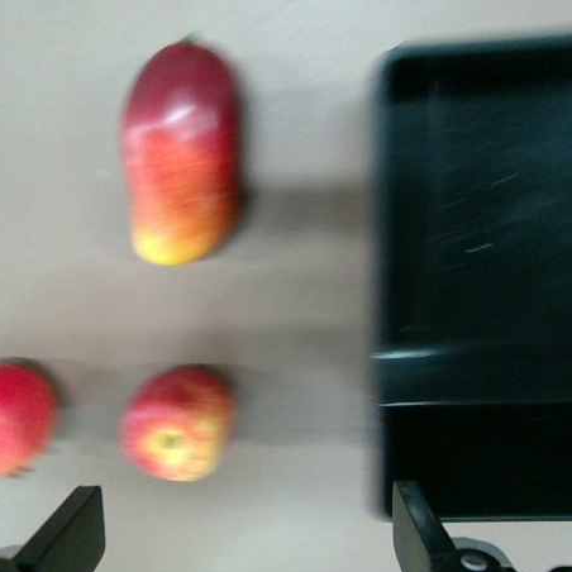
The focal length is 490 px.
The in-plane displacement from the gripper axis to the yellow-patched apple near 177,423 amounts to 6 cm to the left and 2 cm down.
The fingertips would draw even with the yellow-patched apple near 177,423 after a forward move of 14 cm.
